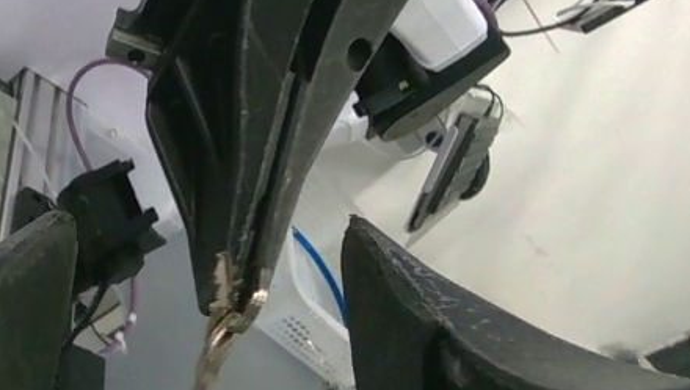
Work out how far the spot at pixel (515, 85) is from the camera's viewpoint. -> 125.0 cm.
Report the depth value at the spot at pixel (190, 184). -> 20.5 cm.
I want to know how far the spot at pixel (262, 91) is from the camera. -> 17.9 cm.
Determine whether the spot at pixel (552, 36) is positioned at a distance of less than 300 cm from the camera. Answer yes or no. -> Yes.
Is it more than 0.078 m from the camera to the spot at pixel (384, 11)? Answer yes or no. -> Yes.
